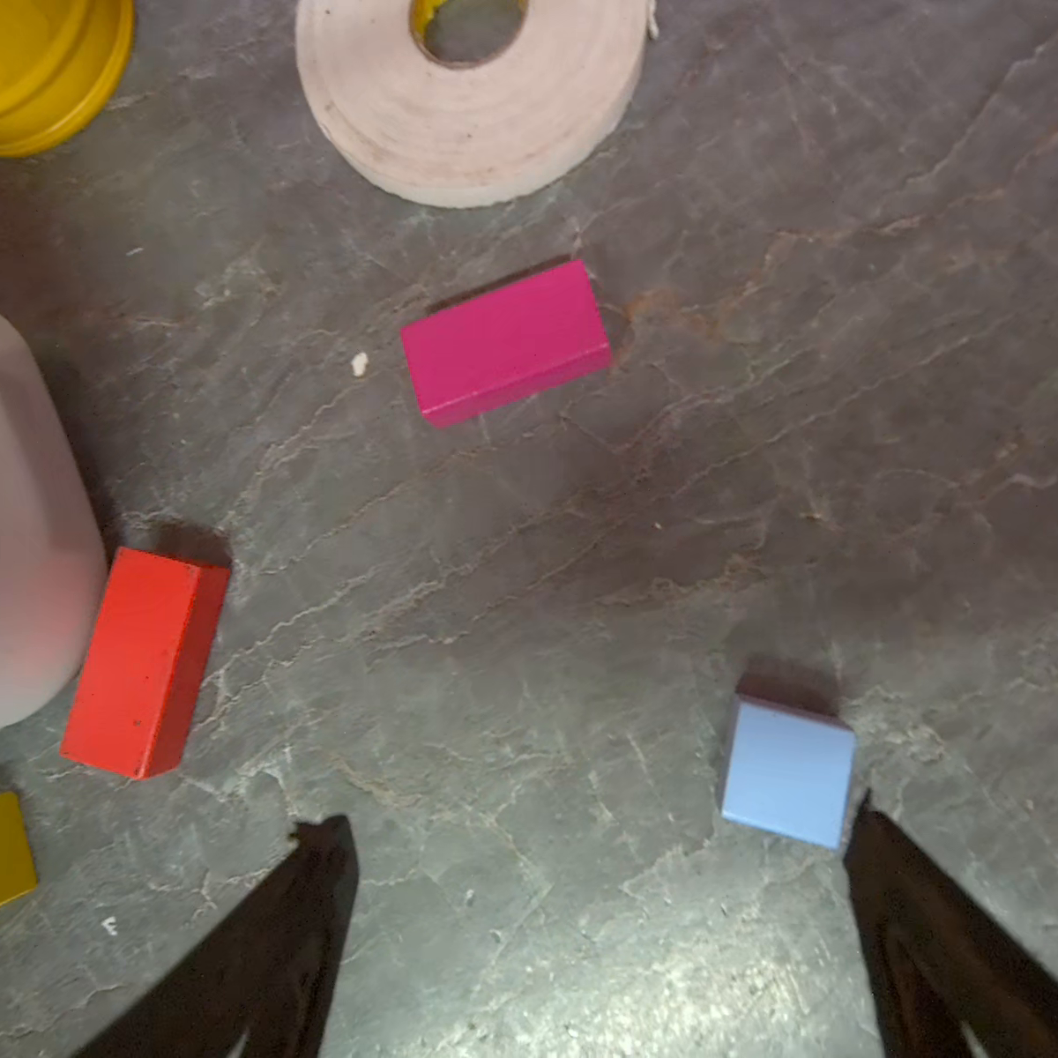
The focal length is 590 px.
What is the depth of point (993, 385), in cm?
17.6
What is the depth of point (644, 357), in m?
0.19
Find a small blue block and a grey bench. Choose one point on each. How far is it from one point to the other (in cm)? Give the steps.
Small blue block: pixel (786, 773), depth ~ 15.5 cm
Grey bench: pixel (1040, 367), depth ~ 17.5 cm
Gap in the image plane ~ 13.2 cm
Depth gap = 17.5 - 15.5 = 2.0 cm
Total distance = sqrt(gap in the image plane**2 + depth gap**2) = sqrt(13.2**2 + 2.0**2) = 13.4 cm
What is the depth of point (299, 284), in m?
0.20
